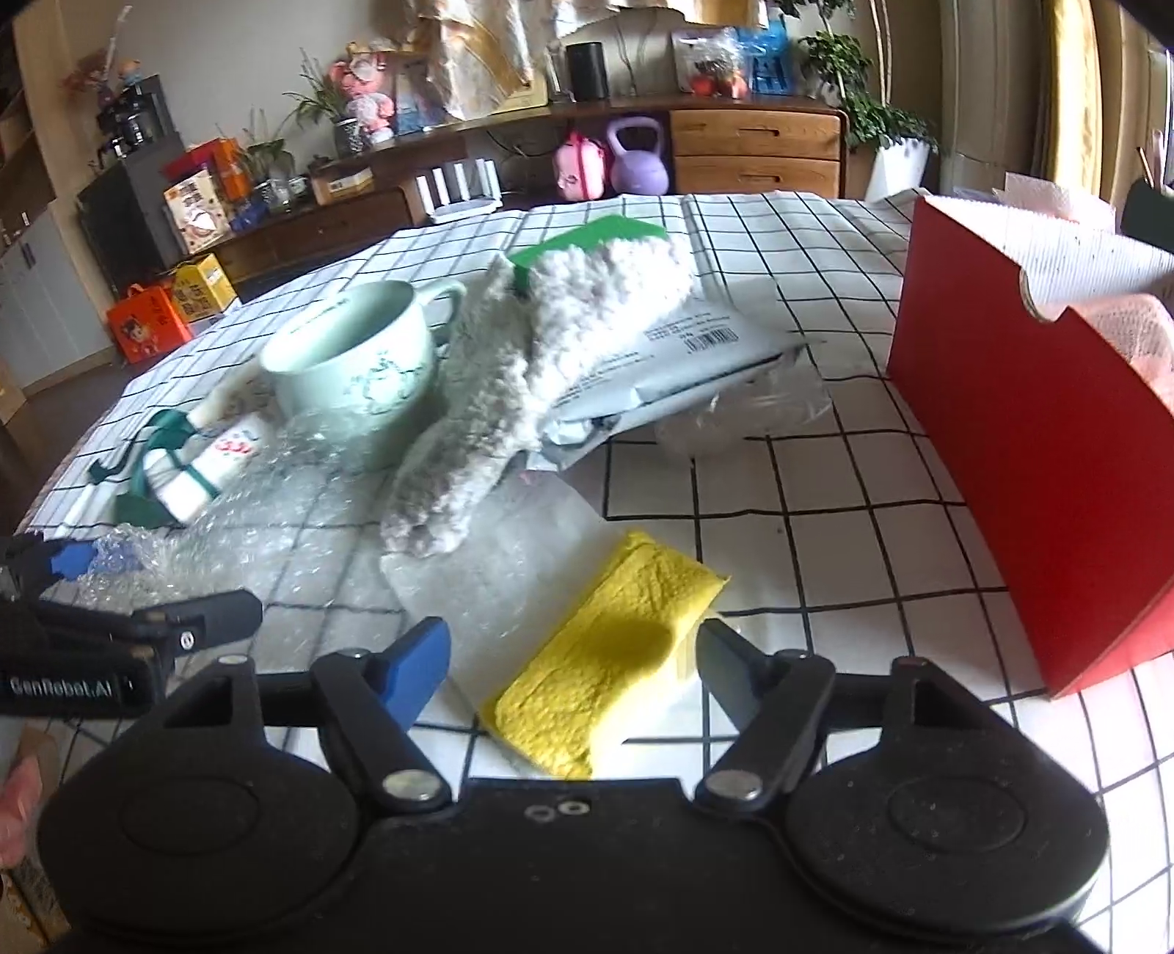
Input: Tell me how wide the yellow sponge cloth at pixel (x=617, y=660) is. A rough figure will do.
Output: 4 cm
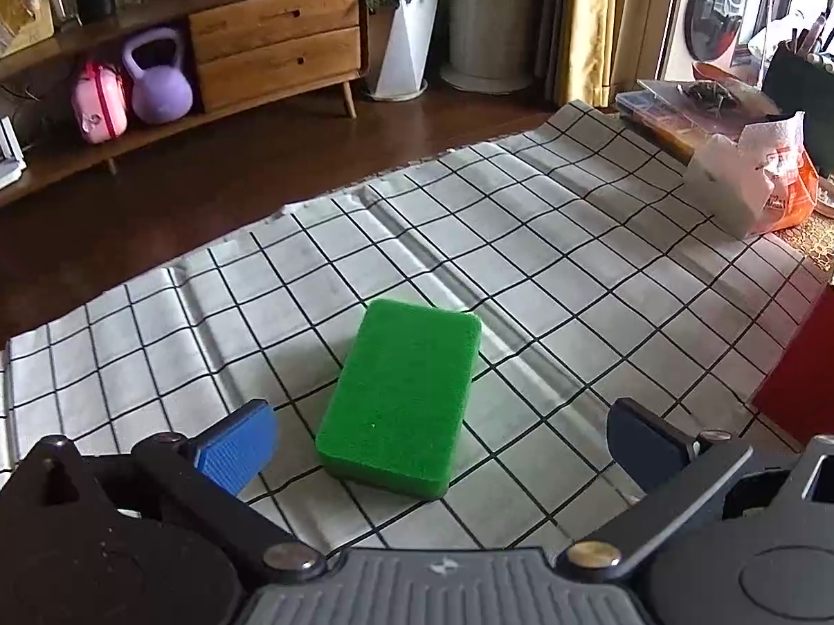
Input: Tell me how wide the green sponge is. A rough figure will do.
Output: 6 cm
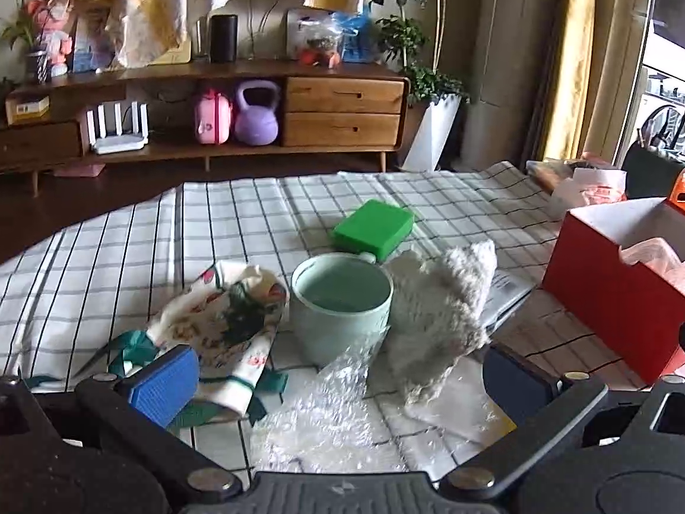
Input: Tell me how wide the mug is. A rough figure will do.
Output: 9 cm
